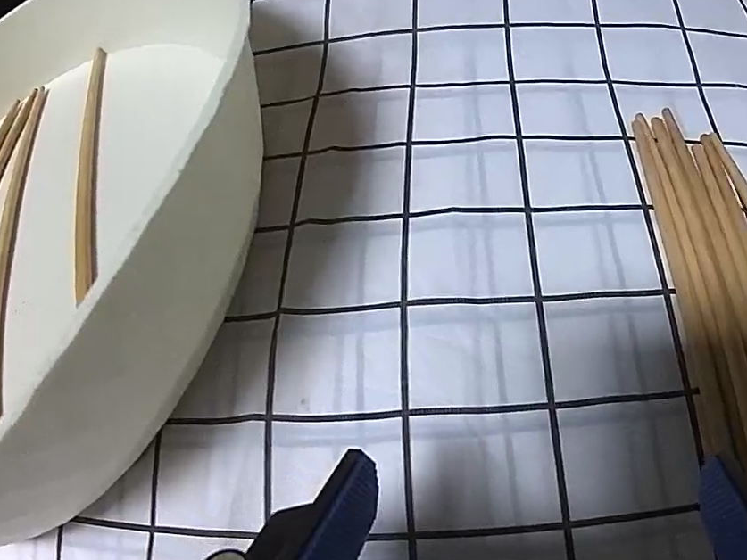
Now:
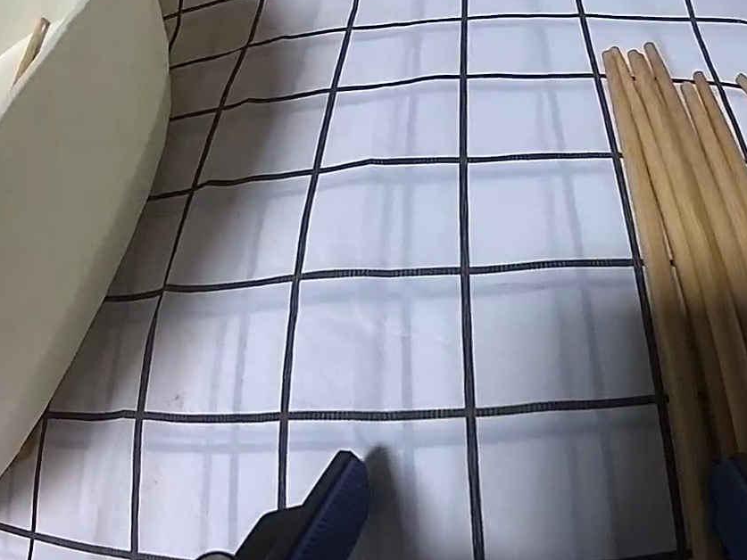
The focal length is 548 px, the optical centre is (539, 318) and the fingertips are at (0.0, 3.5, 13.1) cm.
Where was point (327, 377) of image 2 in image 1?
[438, 382]
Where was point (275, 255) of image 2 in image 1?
[380, 285]
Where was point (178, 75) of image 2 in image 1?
[263, 120]
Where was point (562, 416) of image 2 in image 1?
[619, 407]
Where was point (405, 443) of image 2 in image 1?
[504, 430]
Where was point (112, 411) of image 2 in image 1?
[238, 415]
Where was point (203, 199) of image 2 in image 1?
[305, 234]
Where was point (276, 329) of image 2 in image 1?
[389, 345]
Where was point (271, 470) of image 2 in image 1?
[397, 457]
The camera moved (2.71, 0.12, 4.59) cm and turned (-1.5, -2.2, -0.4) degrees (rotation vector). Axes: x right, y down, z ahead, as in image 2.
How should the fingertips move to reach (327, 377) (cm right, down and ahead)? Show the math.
Same point in image 1: (438, 382)
Lens distortion: too large to triangulate
Depth ≈ 12.9 cm
Right of the camera ≈ -5.3 cm
Down from the camera ≈ 1.5 cm
From the fingertips = (right, down, depth) − fingertips = (-5.3, 1.5, 12.9) − (0.0, 3.5, 13.1) = (-5.3, -2.0, -0.2) cm
Would closing now pinch that exact spot? no
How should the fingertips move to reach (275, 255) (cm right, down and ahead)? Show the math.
Same point in image 1: (380, 285)
Lens distortion: too large to triangulate
Depth ≈ 14.3 cm
Right of the camera ≈ -7.6 cm
Down from the camera ≈ -1.8 cm
From the fingertips = (right, down, depth) − fingertips = (-7.6, -1.8, 14.3) − (0.0, 3.5, 13.1) = (-7.6, -5.3, 1.2) cm
Would closing now pinch that exact spot? no
